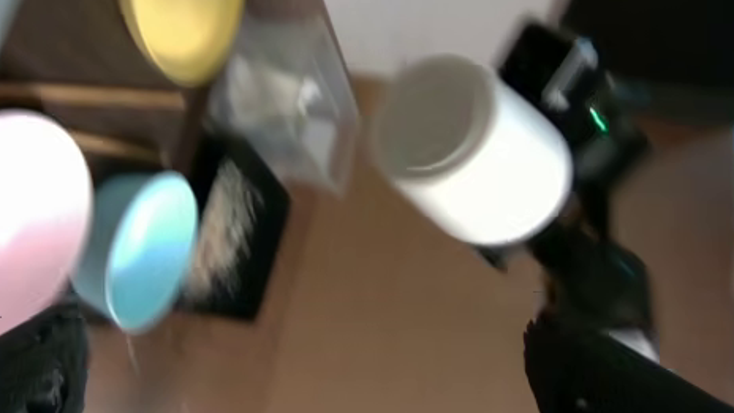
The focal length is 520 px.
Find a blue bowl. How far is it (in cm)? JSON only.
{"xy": [132, 272], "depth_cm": 43.5}
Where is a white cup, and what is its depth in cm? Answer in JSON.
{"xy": [472, 155], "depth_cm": 19.7}
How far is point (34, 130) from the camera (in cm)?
27.6
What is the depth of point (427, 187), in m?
0.203
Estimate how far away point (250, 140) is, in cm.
62.8
